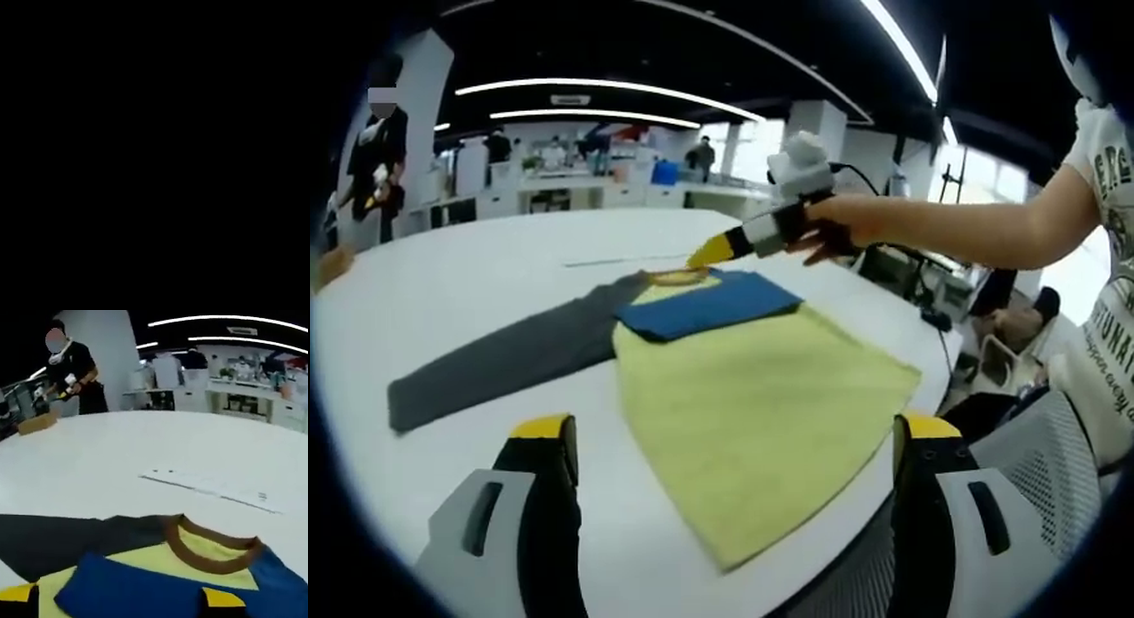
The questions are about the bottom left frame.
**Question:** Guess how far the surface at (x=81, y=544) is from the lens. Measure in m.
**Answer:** about 0.242 metres

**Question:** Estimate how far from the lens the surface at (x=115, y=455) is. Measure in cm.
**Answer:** about 51.8 centimetres

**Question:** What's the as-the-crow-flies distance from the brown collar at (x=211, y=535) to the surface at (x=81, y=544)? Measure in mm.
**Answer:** about 187 millimetres

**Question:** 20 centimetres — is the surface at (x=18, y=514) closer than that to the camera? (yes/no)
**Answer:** no

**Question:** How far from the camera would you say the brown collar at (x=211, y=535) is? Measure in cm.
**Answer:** about 23.6 centimetres

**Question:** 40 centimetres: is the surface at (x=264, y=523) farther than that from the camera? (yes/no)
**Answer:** no

